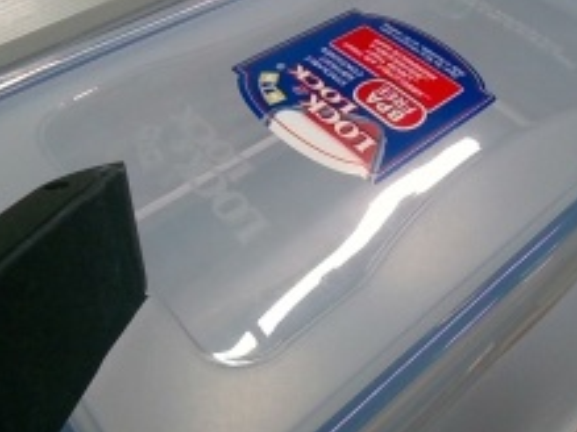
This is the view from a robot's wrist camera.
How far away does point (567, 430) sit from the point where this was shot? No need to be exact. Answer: 153 mm
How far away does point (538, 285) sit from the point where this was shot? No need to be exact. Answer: 123 mm
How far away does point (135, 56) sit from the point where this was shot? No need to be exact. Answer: 170 mm
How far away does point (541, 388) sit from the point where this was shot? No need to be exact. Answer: 161 mm
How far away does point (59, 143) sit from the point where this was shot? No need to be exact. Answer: 154 mm
